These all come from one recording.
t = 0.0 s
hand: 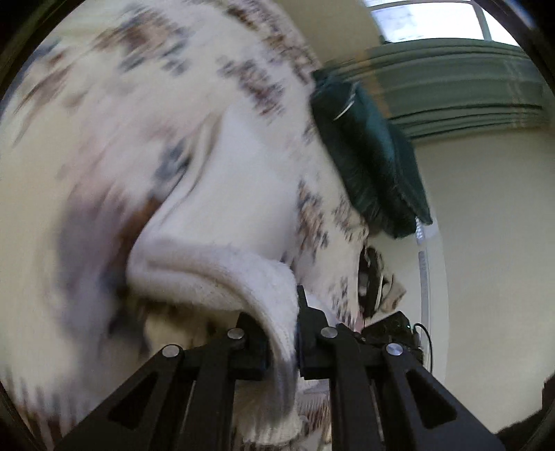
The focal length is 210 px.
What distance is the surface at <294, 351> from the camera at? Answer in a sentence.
In camera coordinates, the surface at <294, 351> has a depth of 75mm.

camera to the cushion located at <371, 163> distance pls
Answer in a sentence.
Measured from the camera, the cushion located at <371, 163> is 763mm away.

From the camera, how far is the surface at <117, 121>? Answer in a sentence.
Relative to the camera, the surface at <117, 121> sits at a depth of 176mm.

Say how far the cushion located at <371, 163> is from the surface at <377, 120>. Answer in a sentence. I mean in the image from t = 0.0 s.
The real-world distance between the cushion located at <371, 163> and the surface at <377, 120> is approximately 210mm.

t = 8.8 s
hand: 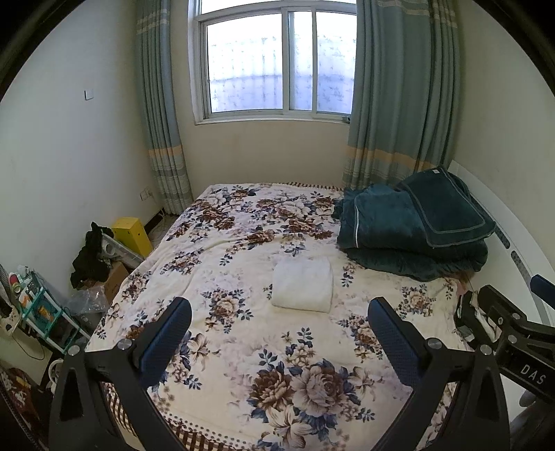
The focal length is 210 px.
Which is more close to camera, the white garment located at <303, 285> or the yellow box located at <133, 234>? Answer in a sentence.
The white garment located at <303, 285> and the yellow box located at <133, 234> differ in depth, and the closer of them is the white garment.

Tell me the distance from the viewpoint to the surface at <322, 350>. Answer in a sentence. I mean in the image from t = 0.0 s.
In camera coordinates, the surface at <322, 350> has a depth of 70mm.

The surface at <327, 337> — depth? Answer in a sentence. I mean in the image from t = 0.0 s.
From where the picture was taken, the surface at <327, 337> is about 72mm away.

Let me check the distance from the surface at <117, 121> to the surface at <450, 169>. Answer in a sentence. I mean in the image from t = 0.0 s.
From the surface at <117, 121> to the surface at <450, 169> it is 1869mm.

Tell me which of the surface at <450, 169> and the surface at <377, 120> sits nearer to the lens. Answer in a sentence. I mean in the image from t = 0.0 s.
Between the surface at <450, 169> and the surface at <377, 120>, the one more in the foreground is the surface at <377, 120>.

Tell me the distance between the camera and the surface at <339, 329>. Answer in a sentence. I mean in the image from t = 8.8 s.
Relative to the camera, the surface at <339, 329> sits at a depth of 738mm.

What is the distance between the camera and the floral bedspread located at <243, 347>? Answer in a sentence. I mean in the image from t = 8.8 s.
The distance from the camera to the floral bedspread located at <243, 347> is 687mm.

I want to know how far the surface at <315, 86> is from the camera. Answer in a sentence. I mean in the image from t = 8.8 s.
The range from the camera to the surface at <315, 86> is 1390mm.

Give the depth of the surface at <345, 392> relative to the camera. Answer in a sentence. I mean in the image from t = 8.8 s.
The surface at <345, 392> has a depth from the camera of 539mm.

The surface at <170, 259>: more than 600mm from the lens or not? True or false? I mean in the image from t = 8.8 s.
True

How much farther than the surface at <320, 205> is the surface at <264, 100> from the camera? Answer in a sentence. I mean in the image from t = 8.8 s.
The distance from the camera to the surface at <264, 100> exceeds that to the surface at <320, 205> by 245mm.

